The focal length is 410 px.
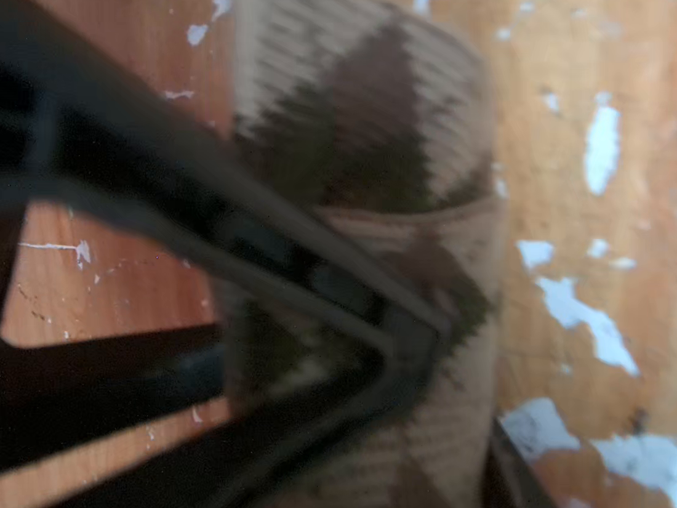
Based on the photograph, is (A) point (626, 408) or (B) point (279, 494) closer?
(B) point (279, 494)

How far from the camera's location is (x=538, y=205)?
8.2 centimetres

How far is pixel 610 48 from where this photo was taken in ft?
0.223

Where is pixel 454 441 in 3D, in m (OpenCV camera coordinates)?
(0.021, 0.030, 0.076)

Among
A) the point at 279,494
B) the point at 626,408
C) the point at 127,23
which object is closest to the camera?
the point at 279,494

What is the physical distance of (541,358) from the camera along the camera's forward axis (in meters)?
0.091

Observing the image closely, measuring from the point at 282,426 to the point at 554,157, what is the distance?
0.066 meters

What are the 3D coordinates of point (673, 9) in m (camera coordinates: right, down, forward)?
(0.056, -0.038, 0.061)

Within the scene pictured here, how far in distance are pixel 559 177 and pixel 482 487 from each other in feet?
0.184

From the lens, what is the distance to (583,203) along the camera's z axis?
77 mm

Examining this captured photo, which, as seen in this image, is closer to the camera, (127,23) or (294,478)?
(294,478)

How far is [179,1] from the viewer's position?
12.8 centimetres

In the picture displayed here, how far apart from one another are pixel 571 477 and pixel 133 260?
0.167 metres

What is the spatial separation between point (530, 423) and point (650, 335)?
32 millimetres

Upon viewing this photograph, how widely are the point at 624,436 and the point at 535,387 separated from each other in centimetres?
1.8

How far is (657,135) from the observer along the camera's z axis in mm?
68

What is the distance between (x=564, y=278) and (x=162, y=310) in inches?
5.92

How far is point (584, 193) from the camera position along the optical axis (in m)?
0.077

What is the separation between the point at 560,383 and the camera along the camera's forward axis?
9.0 centimetres

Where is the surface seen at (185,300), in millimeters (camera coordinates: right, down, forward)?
(-58, 15, 165)

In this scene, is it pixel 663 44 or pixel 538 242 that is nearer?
pixel 663 44

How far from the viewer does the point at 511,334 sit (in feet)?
0.305

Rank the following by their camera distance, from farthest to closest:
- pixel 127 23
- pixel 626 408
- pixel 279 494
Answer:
pixel 127 23 > pixel 626 408 > pixel 279 494
